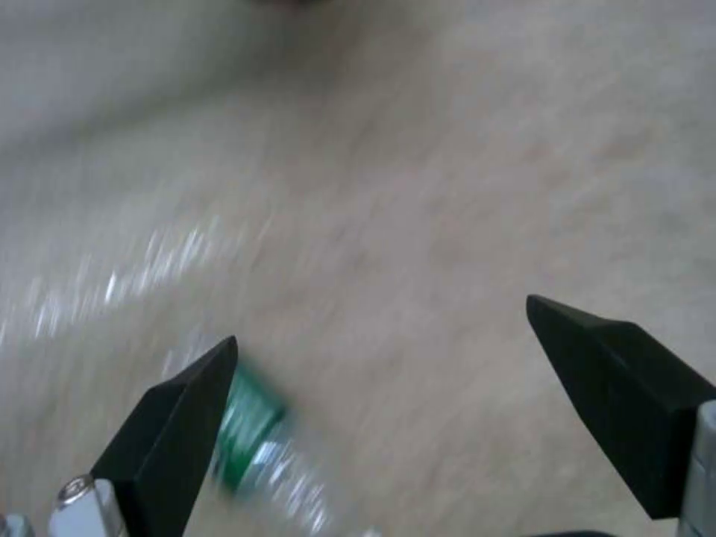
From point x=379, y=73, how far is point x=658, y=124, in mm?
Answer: Just about 319 millimeters.
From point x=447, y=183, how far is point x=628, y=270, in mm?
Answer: Just about 173 millimeters.
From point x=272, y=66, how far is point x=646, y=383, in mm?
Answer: Just about 410 millimeters.
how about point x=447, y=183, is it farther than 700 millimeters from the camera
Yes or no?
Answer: No.
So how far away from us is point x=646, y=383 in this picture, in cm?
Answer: Approximately 8.0 centimeters.
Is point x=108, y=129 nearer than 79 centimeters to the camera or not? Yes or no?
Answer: Yes.
